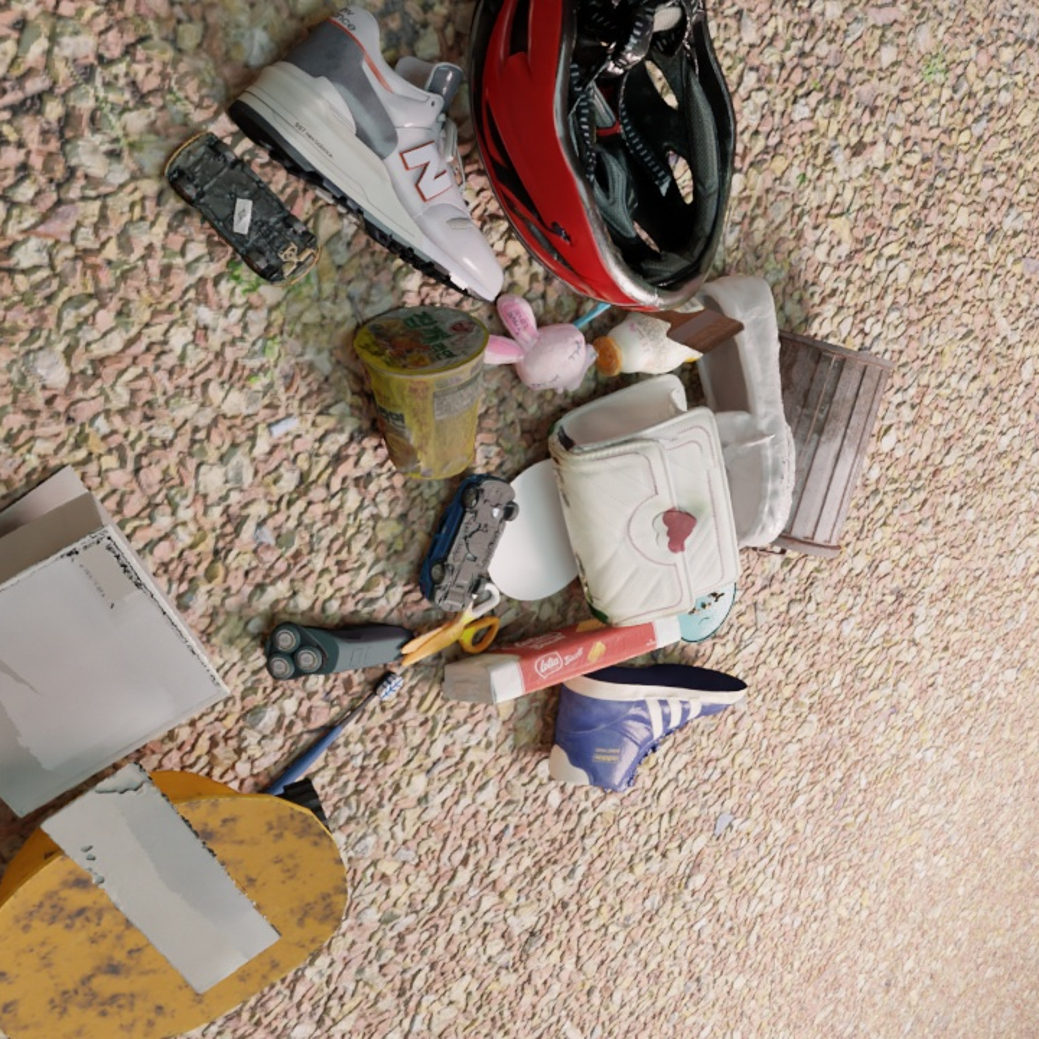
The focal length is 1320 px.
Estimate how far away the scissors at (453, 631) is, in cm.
113.2
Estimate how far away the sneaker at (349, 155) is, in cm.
92.1
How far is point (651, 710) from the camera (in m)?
1.263
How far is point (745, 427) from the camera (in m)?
1.160
